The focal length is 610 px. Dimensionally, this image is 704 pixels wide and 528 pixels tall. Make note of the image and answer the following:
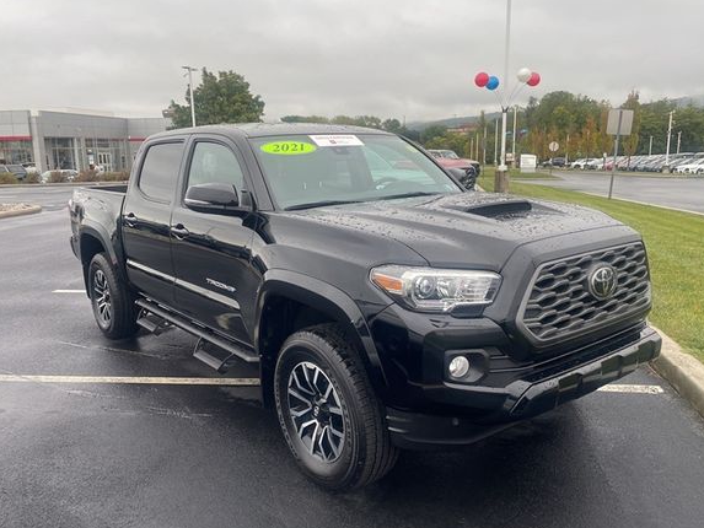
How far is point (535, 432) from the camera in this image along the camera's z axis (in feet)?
12.5

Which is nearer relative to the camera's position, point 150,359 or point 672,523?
point 672,523

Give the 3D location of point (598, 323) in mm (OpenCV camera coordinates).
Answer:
(1233, 297, 3004)

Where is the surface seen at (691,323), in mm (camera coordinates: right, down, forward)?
(2997, 527, 5301)

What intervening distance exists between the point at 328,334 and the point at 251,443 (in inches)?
44.8

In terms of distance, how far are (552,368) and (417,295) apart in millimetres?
760

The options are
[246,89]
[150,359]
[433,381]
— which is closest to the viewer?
[433,381]

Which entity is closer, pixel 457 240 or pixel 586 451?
pixel 457 240

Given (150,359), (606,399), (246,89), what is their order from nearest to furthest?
(606,399) < (150,359) < (246,89)

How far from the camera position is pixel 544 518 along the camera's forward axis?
2929 millimetres

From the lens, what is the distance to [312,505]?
122 inches

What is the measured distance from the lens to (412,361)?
2.68 meters

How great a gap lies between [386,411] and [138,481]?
1524mm

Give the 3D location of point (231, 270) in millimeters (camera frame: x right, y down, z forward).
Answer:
(-742, 42, 3770)

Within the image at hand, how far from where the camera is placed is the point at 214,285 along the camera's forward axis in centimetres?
400

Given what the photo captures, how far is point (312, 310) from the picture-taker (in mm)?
3345

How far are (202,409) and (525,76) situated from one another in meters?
18.1

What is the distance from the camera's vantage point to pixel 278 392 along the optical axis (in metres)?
3.50

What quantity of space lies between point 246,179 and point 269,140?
396 mm

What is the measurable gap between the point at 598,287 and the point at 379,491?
5.10ft

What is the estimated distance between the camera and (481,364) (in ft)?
8.83

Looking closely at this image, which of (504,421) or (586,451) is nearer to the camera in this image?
(504,421)

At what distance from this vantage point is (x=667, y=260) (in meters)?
8.04
